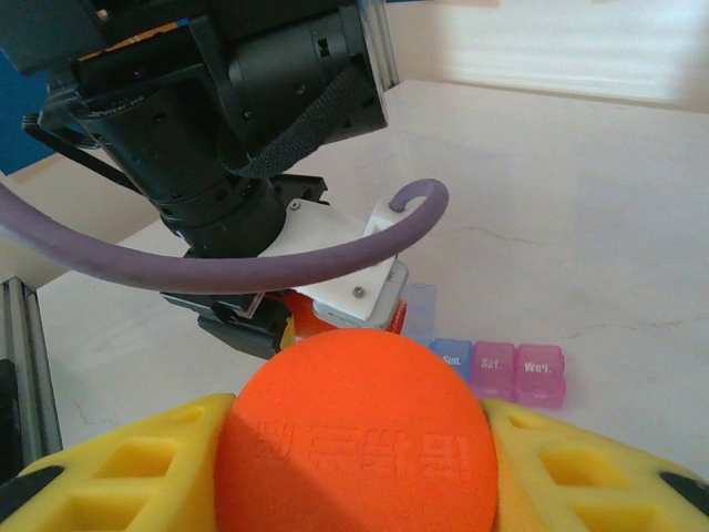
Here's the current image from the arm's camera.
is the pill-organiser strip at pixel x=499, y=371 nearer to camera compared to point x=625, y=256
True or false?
true

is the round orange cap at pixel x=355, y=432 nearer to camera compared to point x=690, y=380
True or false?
true

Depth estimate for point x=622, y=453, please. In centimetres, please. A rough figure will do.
around 7 cm

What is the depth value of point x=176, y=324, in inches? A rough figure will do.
around 18 in

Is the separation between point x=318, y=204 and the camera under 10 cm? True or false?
false

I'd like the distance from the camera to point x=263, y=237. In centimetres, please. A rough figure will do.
around 23 cm

